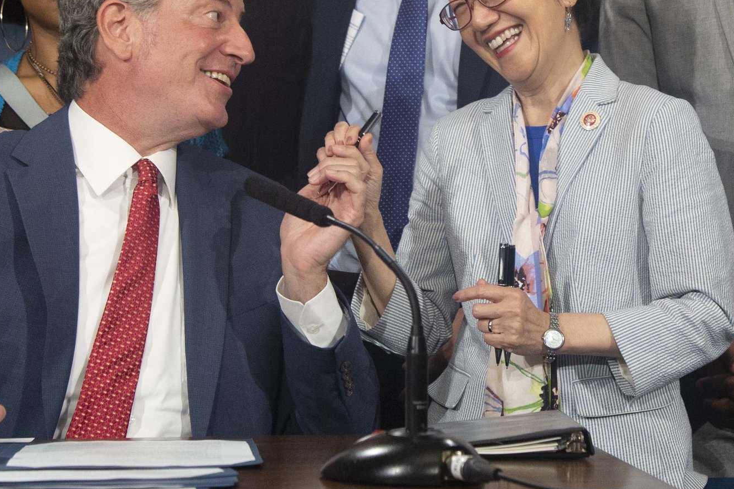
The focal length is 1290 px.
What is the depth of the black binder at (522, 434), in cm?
169.7
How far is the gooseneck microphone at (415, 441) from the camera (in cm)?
155.1
